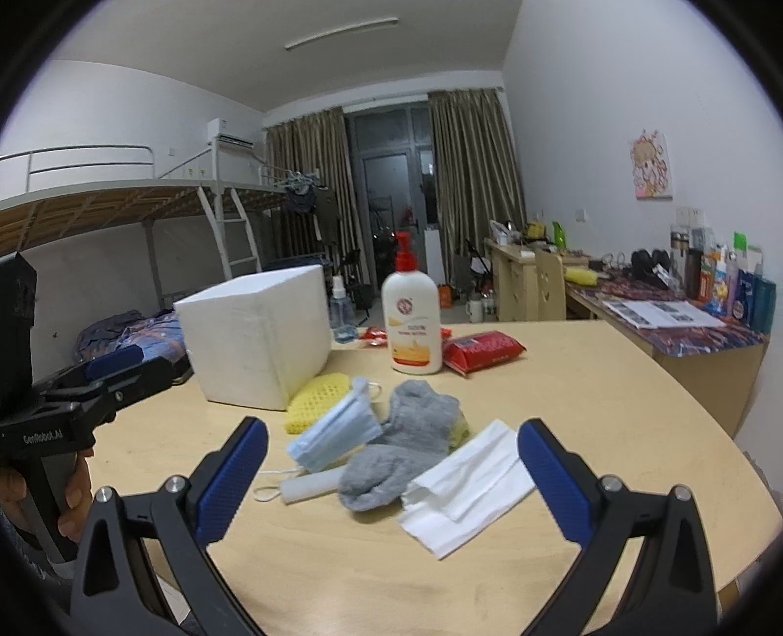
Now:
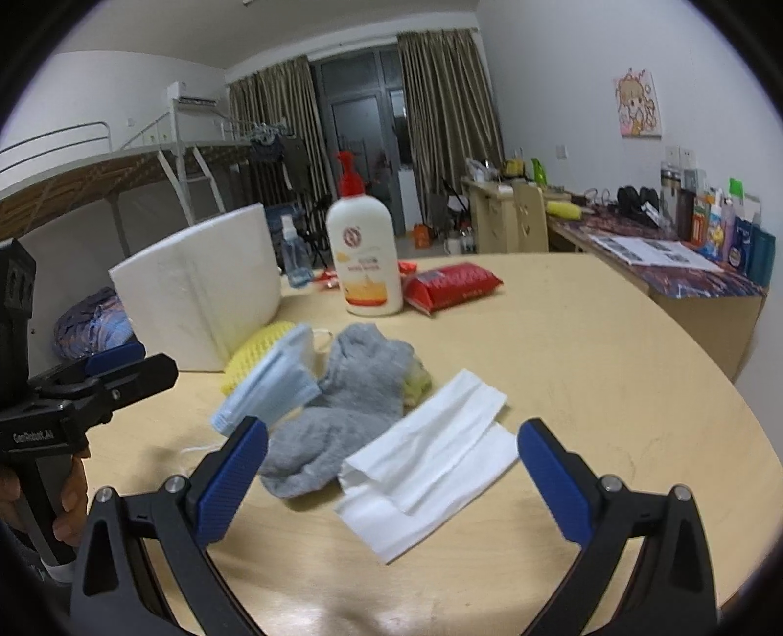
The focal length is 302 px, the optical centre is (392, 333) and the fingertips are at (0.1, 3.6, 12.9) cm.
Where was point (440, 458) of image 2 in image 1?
[480, 482]
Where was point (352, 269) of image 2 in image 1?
[402, 333]
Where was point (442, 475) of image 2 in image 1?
[481, 495]
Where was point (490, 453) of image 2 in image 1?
[516, 480]
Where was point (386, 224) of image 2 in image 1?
[434, 297]
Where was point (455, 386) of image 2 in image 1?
[490, 431]
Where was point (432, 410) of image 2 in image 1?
[475, 448]
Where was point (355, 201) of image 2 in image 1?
[409, 275]
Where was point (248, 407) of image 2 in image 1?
[323, 440]
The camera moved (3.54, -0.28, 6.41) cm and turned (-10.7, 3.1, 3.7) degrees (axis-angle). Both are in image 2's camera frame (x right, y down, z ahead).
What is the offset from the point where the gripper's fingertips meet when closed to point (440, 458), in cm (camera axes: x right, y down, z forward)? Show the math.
Match in image 1: (480, 482)
Lens distortion: too large to triangulate
Depth by eye: about 17.3 cm
Right of the camera: about 2.9 cm
Down from the camera: about 7.7 cm
From the fingertips = (right, down, depth) - fingertips = (2.9, 7.7, 17.3) - (0.1, 3.6, 12.9) = (2.8, 4.1, 4.4) cm
Between the fingers? no
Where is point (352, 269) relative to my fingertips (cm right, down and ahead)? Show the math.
Match in image 1: (402, 333)
Lens distortion: small
Corrected for the turn = (402, 333) rotated by (10.7, -3.1, -3.7) degrees = (384, 276)
Shift in x = 384 - 352 = 32 px
Pixels from centre = 384 - 392 = -8 px
Depth = (focal length * move right - pixels from centre * move ahead) / shift = (302 * 3.54 - (-8) * 6.41) / 32 = (1069.08 - (-51.28)) / 32 = 1120.36 / 32 = 35.0 cm
Right of the camera: about -4.7 cm
Down from the camera: about -7.6 cm
From the fingertips = (right, down, depth) - fingertips = (-4.7, -7.6, 35.0) - (0.1, 3.6, 12.9) = (-4.8, -11.2, 22.1) cm
Between the fingers? no
